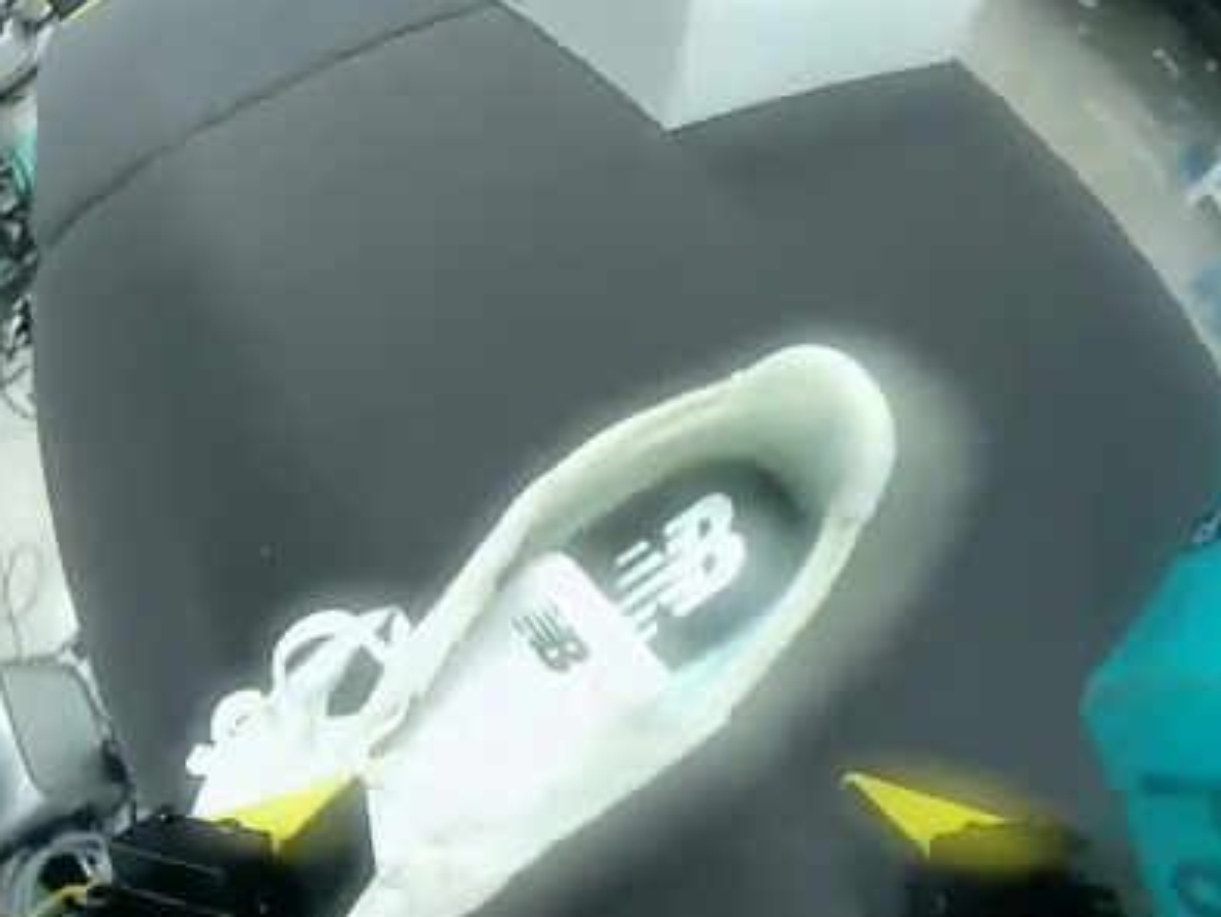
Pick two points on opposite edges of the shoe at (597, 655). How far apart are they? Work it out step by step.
Real size ≈ 7.9 cm
Endpoints: (508, 513), (669, 770)
Size in the image = √((669 − 508)² + (770 − 513)²) = 303 px
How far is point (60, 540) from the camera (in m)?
0.247
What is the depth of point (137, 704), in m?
0.233
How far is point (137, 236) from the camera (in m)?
0.290
